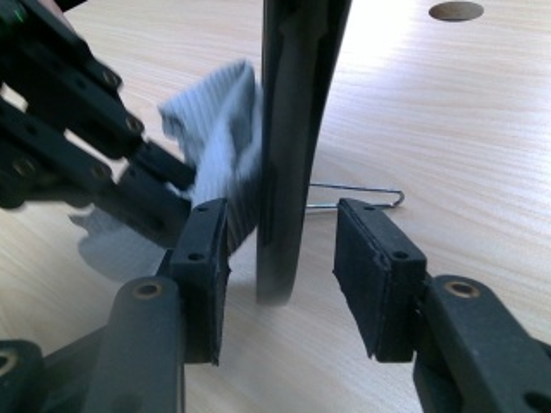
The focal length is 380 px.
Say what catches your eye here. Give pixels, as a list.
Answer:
- thin plate [300,129]

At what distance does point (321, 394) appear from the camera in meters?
0.164

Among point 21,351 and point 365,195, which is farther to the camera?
point 365,195

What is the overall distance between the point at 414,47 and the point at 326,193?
195 mm

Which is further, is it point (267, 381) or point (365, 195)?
point (365, 195)

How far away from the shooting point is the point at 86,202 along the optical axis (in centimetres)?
12.6

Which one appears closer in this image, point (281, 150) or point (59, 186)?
point (281, 150)

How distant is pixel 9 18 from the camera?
119mm

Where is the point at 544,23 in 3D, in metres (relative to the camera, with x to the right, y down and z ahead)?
(0.236, -0.161, 0.343)

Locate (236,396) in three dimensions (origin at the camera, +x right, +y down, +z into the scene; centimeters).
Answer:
(-1.8, 8.5, 16.6)

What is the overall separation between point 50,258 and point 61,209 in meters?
0.046

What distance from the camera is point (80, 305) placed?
0.207 meters

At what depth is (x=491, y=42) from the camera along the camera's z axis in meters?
0.336

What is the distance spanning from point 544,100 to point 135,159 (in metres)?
0.284

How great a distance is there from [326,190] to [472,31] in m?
0.235

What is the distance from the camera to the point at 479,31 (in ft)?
1.149

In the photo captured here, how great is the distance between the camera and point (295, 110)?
0.088 meters

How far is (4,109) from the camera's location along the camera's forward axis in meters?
0.109
